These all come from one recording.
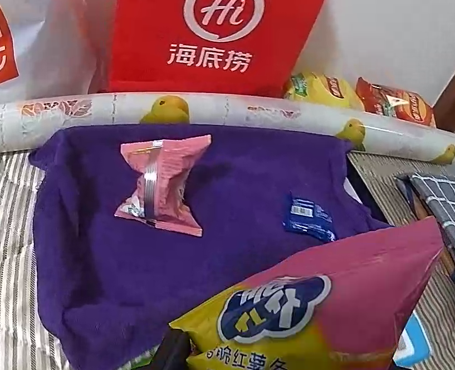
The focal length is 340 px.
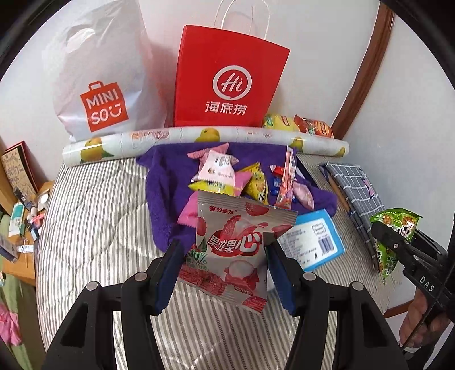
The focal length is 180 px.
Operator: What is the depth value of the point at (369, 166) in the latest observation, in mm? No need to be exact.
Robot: Roughly 537 mm.
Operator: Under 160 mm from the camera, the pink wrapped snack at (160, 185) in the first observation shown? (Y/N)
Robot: N.
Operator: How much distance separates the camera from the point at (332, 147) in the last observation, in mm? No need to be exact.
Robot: Roughly 492 mm.
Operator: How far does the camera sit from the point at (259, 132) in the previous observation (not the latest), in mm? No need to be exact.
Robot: Roughly 400 mm.
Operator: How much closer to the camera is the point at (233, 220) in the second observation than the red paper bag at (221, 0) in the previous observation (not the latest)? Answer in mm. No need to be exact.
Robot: 218 mm.
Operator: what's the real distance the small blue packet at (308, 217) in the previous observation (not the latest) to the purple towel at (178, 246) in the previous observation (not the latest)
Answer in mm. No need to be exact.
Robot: Roughly 134 mm.
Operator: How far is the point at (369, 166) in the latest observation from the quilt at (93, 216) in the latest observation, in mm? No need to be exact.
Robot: Roughly 905 mm.
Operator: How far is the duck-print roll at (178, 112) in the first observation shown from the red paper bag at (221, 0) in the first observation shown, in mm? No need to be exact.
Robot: Roughly 132 mm.
